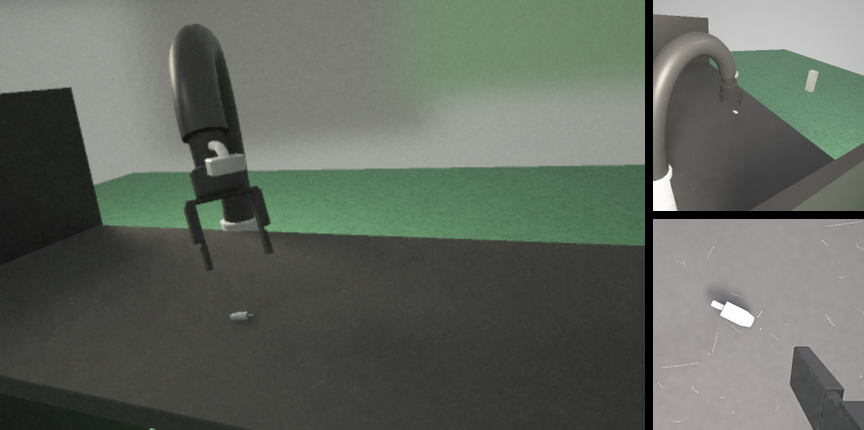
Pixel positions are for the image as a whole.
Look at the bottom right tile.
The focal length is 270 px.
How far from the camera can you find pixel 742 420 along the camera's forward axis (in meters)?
0.216

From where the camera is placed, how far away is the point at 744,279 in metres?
0.220

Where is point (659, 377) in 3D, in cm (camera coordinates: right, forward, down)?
(-7.9, 20.6, 4.3)

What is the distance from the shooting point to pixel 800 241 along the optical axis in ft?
0.750

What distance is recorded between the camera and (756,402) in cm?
21.9

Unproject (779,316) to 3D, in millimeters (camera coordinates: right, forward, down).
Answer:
(16, 224, -6)

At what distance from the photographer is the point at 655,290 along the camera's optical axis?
207 mm

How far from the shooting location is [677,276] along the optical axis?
0.211 metres

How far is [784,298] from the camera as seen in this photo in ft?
0.738

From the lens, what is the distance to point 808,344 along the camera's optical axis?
227mm
